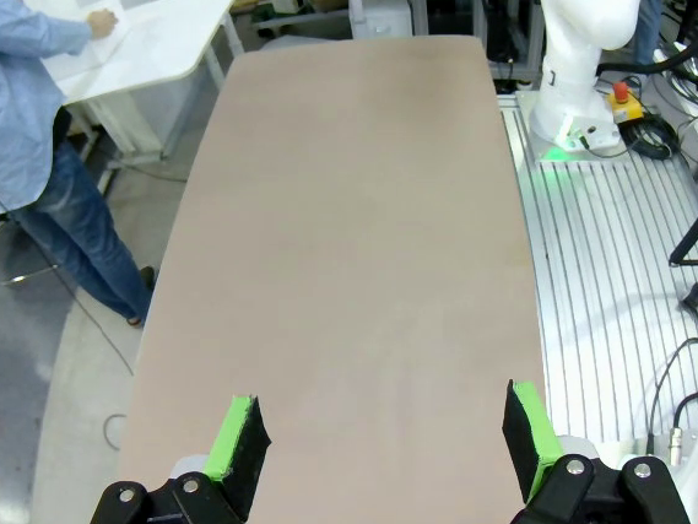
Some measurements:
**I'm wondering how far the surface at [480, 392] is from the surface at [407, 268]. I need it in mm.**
211

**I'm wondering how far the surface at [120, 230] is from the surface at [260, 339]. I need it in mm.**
1720

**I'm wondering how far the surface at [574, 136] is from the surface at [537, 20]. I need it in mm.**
1190

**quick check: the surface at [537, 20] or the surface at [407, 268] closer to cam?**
surface at [407, 268]

